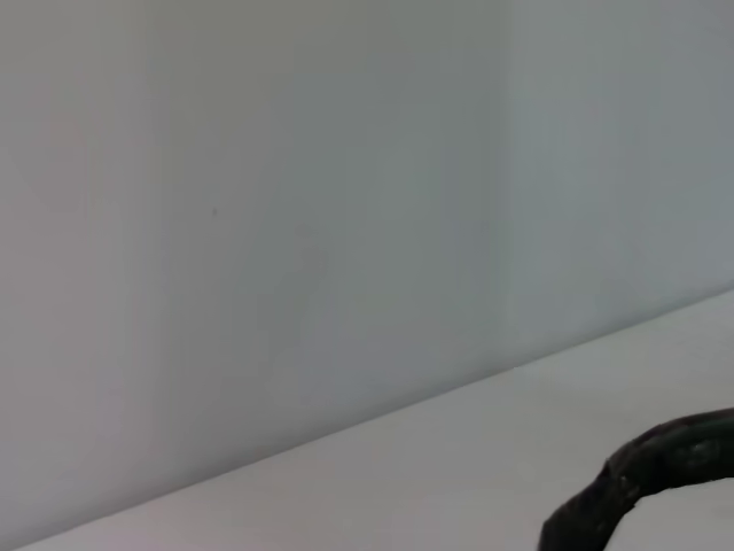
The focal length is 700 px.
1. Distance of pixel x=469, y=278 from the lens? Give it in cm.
54.7cm.
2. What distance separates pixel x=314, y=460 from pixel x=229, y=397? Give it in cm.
6.9cm.
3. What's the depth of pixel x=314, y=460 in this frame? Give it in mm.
457mm.
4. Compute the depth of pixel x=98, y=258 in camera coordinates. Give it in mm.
384mm.
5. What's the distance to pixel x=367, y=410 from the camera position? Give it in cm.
52.2cm.
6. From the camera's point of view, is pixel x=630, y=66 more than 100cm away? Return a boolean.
False
